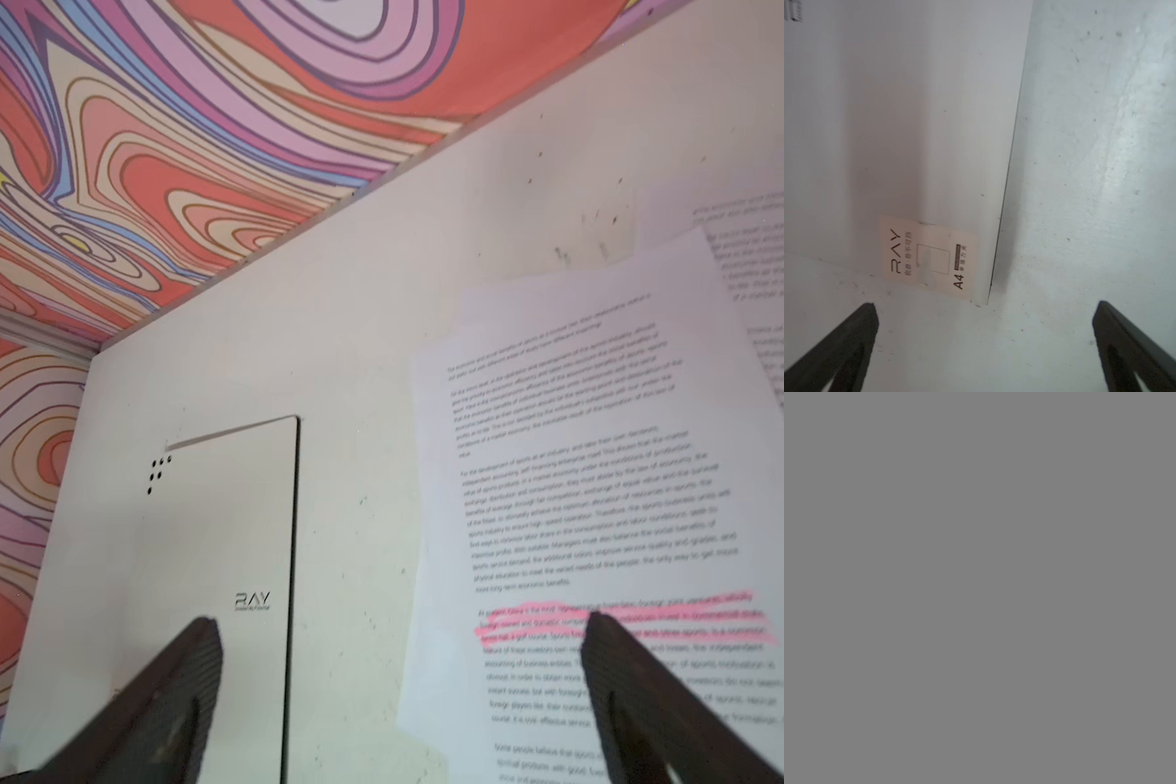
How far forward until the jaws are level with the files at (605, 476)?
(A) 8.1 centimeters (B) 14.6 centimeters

(B)

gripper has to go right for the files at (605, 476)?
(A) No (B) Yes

(B)

